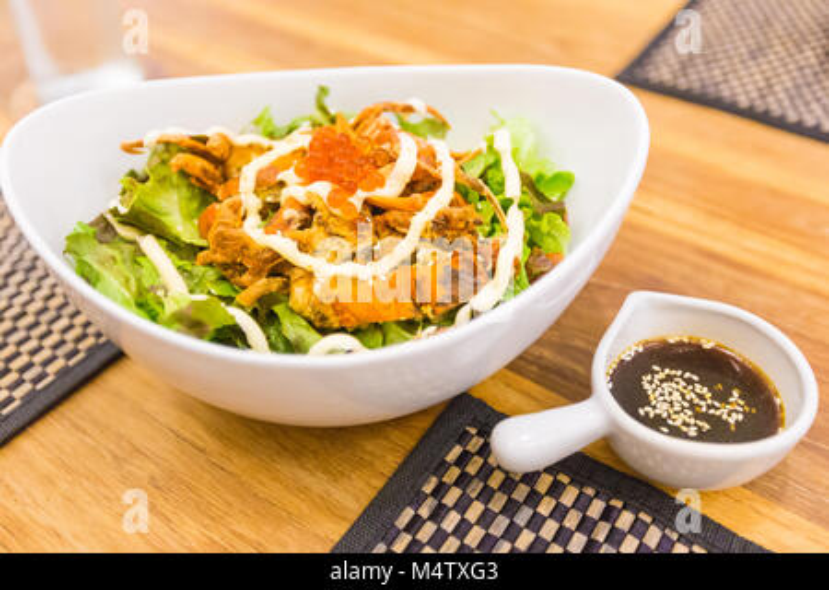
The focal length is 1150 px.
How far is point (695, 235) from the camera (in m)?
0.508
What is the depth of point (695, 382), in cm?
41.0
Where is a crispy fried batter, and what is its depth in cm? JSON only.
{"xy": [328, 224], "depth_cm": 42.0}
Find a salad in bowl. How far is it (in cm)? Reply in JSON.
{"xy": [326, 227], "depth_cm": 42.0}
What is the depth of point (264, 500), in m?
0.399
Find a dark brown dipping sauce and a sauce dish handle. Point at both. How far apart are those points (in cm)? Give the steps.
Dark brown dipping sauce: at (695, 391), depth ≈ 40.6 cm
Sauce dish handle: at (548, 436), depth ≈ 37.9 cm
Gap across the image ≈ 5.6 cm
Depth gap = 40.6 - 37.9 = 2.7 cm
Distance = √(gap across the image² + depth gap²) = √(5.6² + 2.7²) = 6.2 cm
